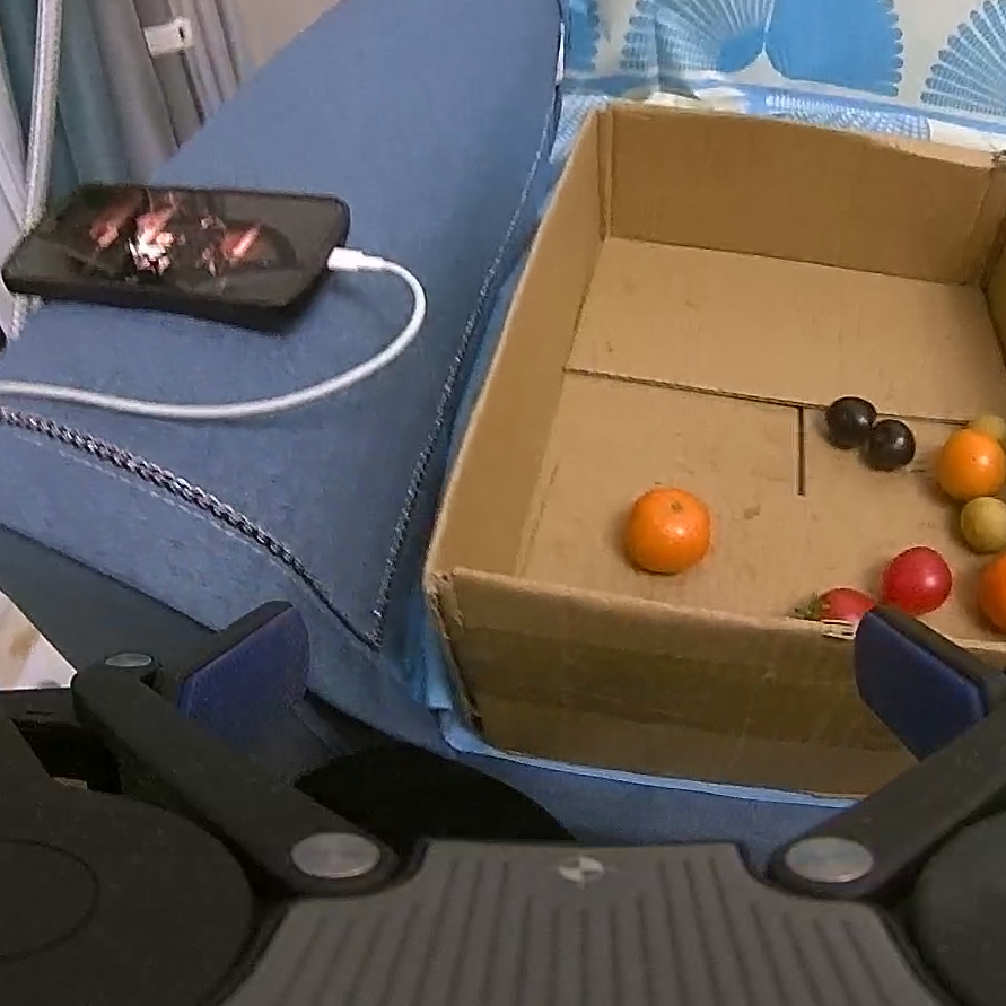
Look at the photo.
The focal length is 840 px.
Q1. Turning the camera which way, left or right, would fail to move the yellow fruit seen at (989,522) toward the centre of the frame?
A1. left

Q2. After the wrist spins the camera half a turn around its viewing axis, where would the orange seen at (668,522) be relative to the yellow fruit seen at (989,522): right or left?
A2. right

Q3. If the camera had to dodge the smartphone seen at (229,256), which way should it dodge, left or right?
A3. right

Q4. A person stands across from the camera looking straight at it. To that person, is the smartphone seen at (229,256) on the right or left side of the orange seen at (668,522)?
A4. right

